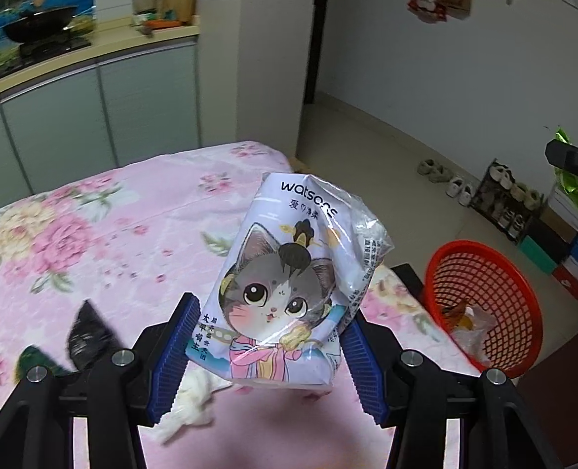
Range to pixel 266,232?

0.1m

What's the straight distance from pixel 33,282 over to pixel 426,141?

2.2m

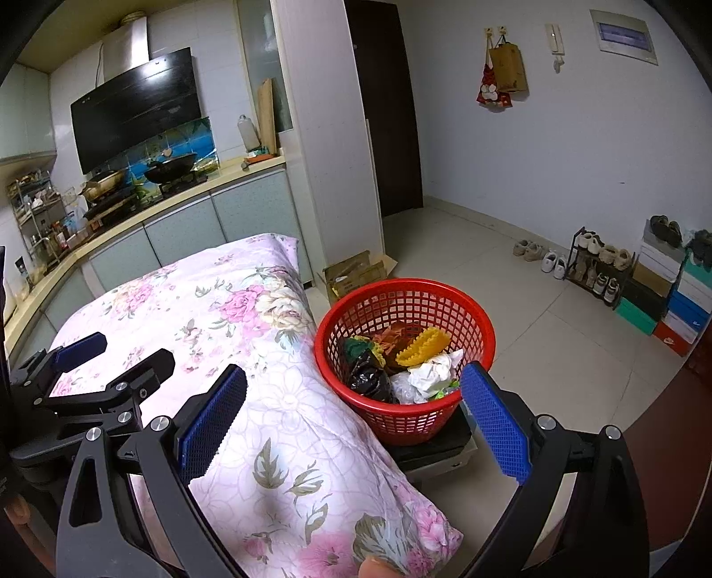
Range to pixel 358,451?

0.2m

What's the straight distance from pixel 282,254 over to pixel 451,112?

2.0m

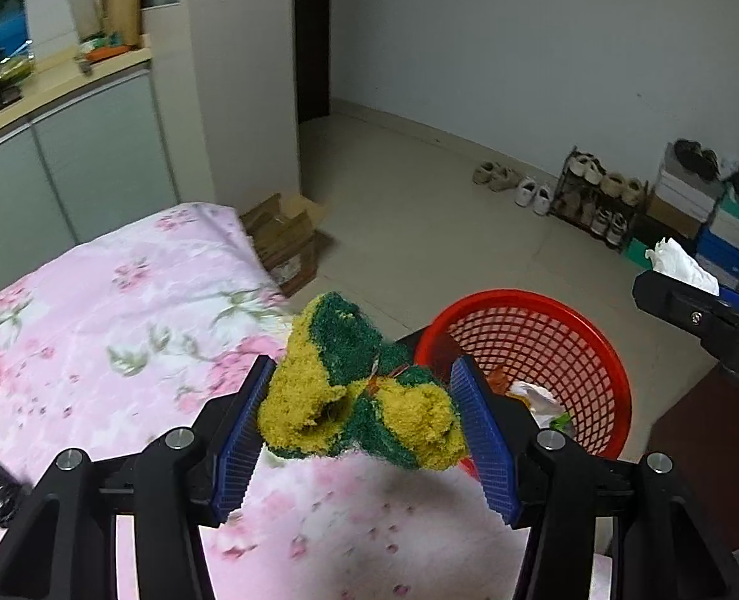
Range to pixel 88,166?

0.8m

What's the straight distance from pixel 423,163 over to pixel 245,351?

1.8m

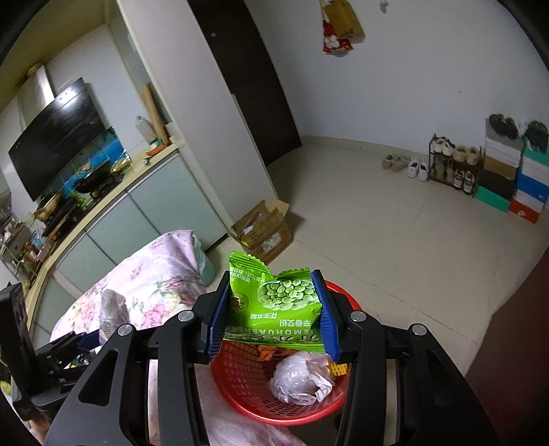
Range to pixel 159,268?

0.4m

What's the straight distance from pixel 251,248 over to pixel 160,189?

0.6m

